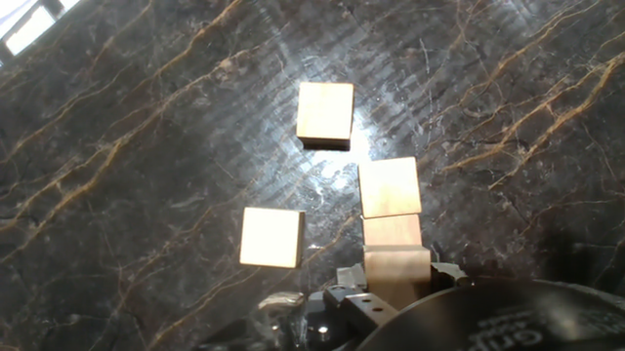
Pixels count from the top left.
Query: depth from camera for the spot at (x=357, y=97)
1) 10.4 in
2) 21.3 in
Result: 1
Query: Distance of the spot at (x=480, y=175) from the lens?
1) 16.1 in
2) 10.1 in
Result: 2
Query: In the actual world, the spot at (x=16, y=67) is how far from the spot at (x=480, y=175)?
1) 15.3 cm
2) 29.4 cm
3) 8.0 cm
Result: 2
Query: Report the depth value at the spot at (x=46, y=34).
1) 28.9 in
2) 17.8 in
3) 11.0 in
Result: 3
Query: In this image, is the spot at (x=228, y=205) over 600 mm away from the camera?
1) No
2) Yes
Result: 1
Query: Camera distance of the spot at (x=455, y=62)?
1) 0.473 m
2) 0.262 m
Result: 2
